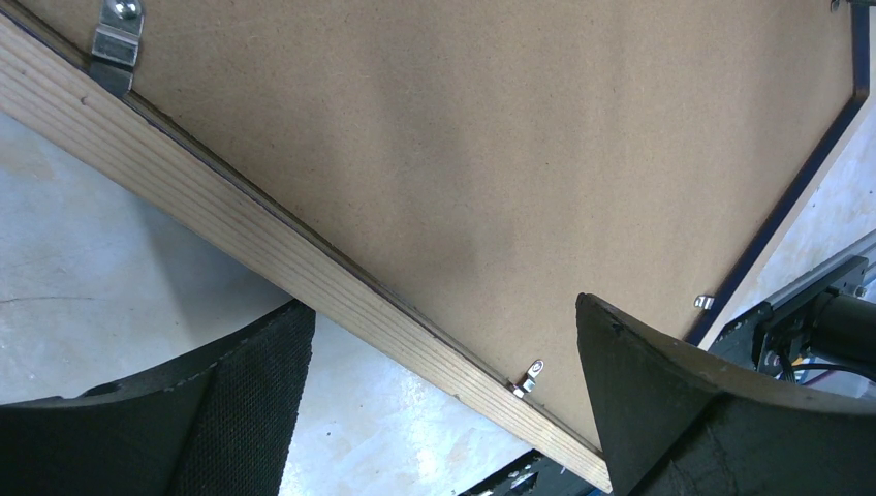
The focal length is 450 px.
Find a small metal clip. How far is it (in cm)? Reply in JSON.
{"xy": [521, 388], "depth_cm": 22.1}
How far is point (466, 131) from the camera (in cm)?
15.9
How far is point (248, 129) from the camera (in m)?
0.123
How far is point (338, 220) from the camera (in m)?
0.145
